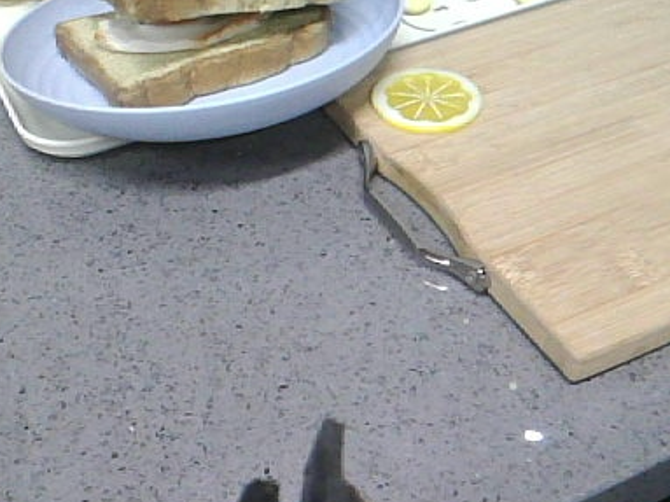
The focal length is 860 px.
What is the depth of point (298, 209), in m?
0.432
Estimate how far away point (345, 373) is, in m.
0.359
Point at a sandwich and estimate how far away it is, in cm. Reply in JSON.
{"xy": [189, 34], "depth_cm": 45.2}
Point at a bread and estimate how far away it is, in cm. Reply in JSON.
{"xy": [135, 81], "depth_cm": 43.7}
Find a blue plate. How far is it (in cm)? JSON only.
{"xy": [364, 20], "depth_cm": 48.8}
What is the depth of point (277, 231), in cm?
42.2
